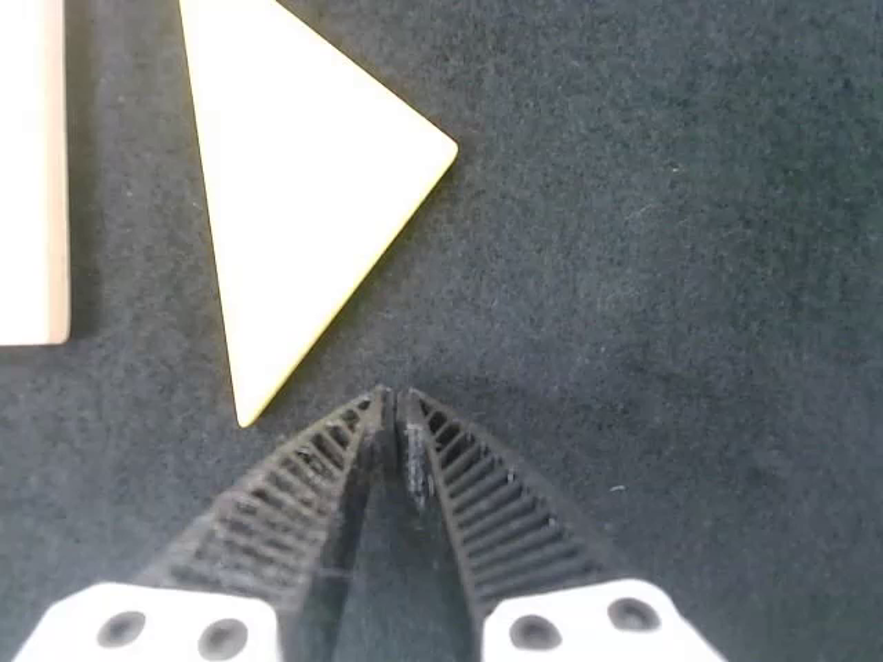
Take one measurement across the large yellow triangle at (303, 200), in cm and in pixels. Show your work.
Physical size ≈ 5.5 cm
Edges: (209, 214), (438, 181)
Apparent size = √((438 - 209)² + (214 - 181)²) = 231 px
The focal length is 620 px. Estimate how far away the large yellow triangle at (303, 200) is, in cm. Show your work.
Depth = focal length × physical size / apparent size = 620 × 5.5 / 231 = 14.8 cm
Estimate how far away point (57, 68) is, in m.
0.146
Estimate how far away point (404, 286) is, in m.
0.150
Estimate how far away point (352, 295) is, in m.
0.150
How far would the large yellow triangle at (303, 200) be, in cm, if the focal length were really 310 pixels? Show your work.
Depth = focal length × physical size / apparent size = 310 × 5.5 / 231 = 7.4 cm
